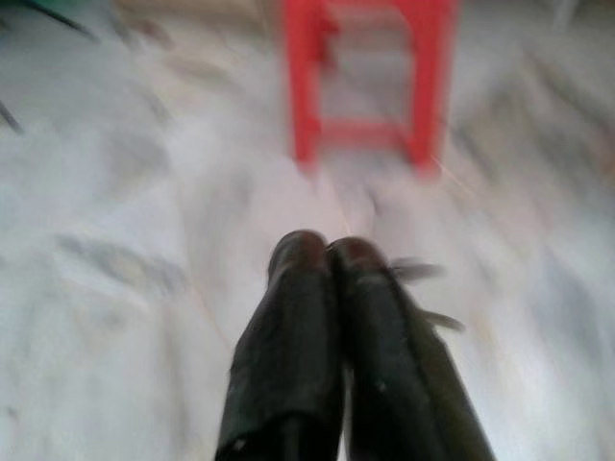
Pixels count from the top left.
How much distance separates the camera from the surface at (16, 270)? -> 931 millimetres.
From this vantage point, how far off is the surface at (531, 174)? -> 853 millimetres.
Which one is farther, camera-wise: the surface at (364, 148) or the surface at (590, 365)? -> The surface at (364, 148).
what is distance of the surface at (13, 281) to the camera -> 917 millimetres.
